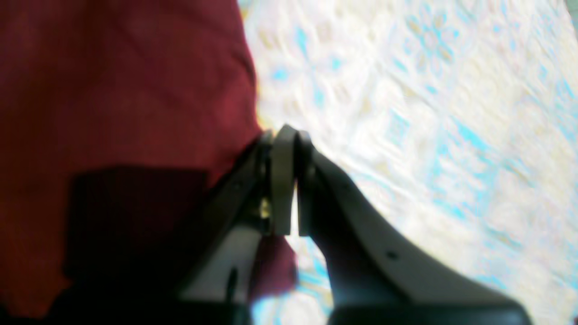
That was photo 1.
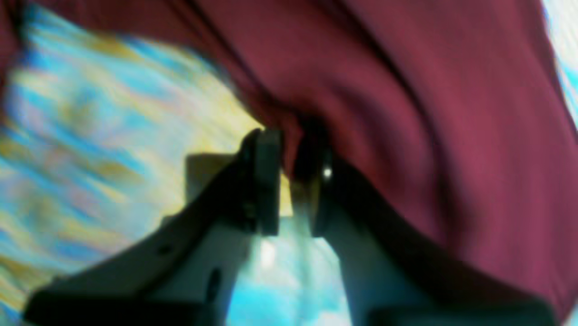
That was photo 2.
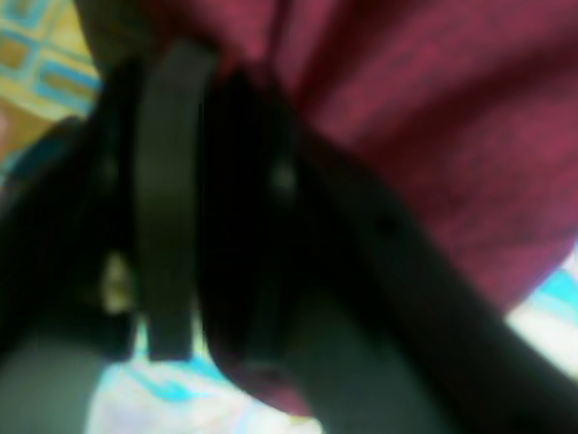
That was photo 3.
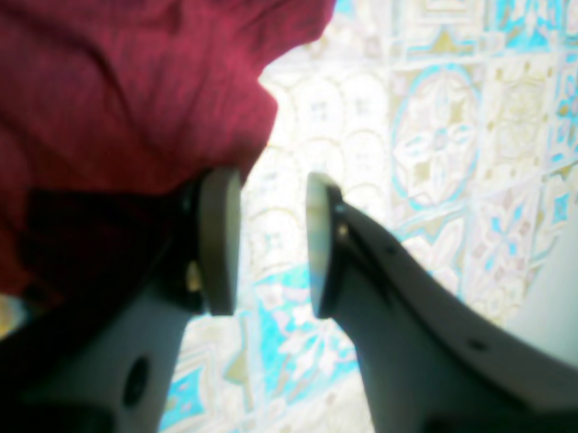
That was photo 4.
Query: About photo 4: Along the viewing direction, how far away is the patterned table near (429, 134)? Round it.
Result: Roughly 21 centimeters
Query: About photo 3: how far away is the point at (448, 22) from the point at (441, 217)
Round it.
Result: Roughly 4 centimeters
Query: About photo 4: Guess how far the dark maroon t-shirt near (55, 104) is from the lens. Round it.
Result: Roughly 10 centimeters
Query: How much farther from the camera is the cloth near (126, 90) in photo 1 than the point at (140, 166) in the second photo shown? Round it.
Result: 2 centimeters
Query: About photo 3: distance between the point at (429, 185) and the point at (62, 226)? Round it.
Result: Roughly 8 centimeters
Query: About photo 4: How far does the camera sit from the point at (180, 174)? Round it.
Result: Roughly 12 centimeters
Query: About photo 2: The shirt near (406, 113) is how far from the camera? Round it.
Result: Roughly 11 centimeters
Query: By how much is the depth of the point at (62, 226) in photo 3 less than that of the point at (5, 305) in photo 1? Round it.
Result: 3 centimeters
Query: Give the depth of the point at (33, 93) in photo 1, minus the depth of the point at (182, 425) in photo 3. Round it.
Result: -5 centimeters
